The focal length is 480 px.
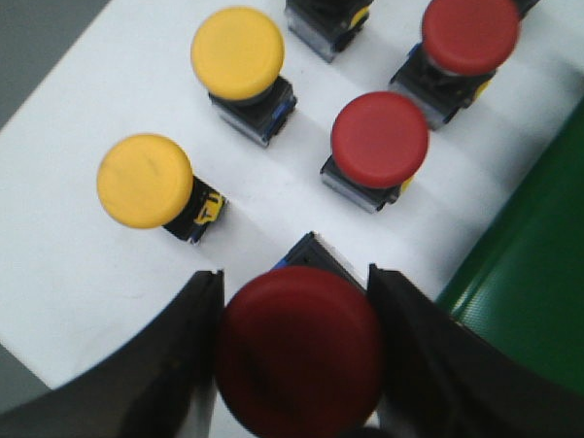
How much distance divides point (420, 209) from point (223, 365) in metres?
0.174

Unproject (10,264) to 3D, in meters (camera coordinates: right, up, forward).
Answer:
(-0.152, -0.024, 0.263)

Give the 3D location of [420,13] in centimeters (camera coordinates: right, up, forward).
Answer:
(7.3, 11.7, 26.6)

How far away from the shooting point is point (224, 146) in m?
0.264

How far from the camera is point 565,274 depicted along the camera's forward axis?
0.590 feet

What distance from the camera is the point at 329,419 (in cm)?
10.3

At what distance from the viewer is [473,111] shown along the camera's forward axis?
25.9 centimetres

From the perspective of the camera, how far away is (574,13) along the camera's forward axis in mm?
261

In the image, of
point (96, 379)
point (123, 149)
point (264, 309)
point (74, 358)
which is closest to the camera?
point (96, 379)

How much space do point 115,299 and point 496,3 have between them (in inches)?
8.99

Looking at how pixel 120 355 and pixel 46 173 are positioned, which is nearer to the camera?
pixel 120 355

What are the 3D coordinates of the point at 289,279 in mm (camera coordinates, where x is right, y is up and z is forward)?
(-1, -13, 107)

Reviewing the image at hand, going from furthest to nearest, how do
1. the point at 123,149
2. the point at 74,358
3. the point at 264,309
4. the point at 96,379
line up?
the point at 74,358, the point at 123,149, the point at 264,309, the point at 96,379

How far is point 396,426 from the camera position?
4.02 inches

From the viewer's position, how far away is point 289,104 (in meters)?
0.242

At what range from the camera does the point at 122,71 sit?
0.272 m

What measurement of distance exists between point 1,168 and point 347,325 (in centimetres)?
24.7

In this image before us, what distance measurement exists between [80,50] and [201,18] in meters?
0.073

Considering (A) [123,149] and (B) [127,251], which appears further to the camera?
(B) [127,251]

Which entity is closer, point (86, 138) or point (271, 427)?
point (271, 427)

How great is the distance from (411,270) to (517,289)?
0.244ft

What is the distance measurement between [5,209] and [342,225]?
0.186 m

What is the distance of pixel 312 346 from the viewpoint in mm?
103
